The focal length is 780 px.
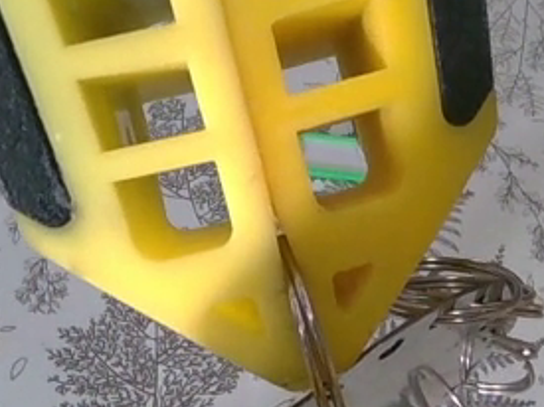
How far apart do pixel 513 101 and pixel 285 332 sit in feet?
1.03

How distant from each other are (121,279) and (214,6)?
0.03m

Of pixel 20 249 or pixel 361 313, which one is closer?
pixel 361 313

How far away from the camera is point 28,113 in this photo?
76 mm

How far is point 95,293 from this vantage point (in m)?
0.28

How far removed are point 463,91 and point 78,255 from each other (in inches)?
1.77

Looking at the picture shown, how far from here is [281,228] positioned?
0.09 m

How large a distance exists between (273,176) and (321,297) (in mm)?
16

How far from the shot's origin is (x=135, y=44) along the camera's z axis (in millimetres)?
74

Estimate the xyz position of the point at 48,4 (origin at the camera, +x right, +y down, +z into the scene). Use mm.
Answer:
(-21, -19, 72)

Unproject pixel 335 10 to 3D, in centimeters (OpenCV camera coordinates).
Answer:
(0.6, -1.9, 7.6)

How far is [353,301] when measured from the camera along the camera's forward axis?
0.298ft

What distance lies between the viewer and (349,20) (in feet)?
0.26

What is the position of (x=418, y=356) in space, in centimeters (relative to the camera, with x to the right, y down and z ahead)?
(5.4, 5.6, 28.3)

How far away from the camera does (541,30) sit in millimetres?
413

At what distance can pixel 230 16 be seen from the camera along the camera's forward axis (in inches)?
2.95

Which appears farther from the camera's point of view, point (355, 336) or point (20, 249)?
point (20, 249)

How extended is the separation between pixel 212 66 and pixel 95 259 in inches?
0.98

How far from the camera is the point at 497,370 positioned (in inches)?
11.16

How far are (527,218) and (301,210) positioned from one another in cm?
26.7
